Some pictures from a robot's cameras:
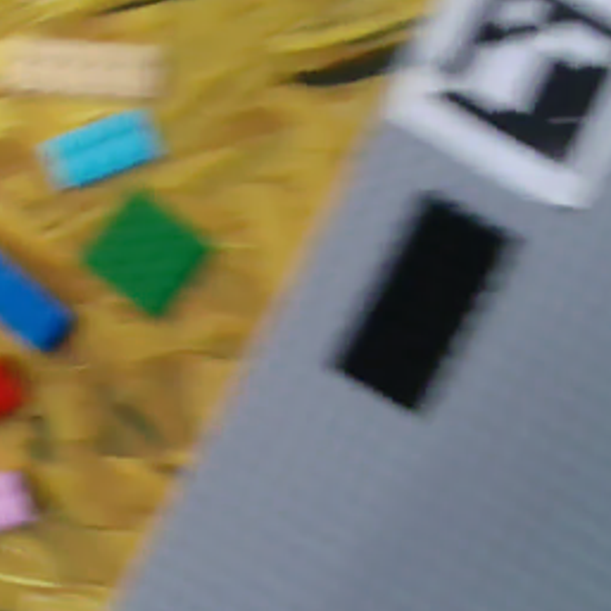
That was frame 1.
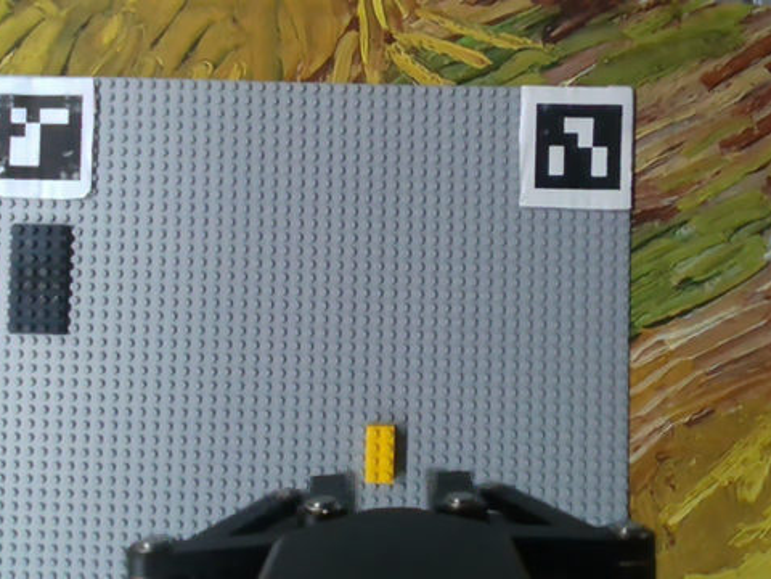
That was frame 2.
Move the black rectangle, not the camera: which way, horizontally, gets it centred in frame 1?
Left
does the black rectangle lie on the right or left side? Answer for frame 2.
Left
